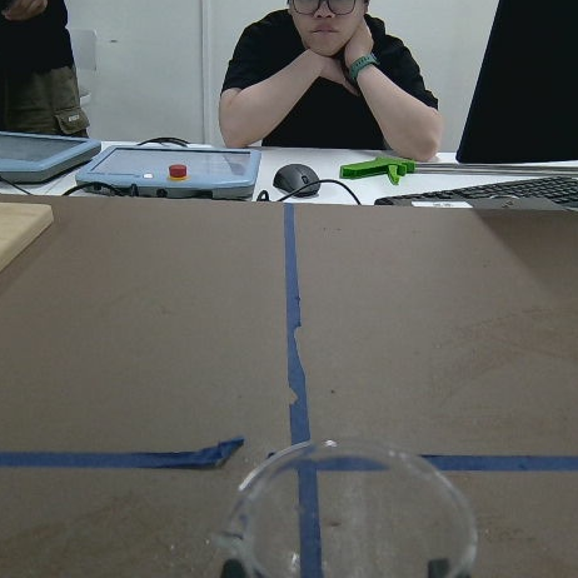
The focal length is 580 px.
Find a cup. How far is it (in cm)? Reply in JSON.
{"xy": [348, 508], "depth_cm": 26.4}
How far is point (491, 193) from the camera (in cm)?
99.3
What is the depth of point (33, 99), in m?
1.514
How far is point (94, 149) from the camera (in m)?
1.118
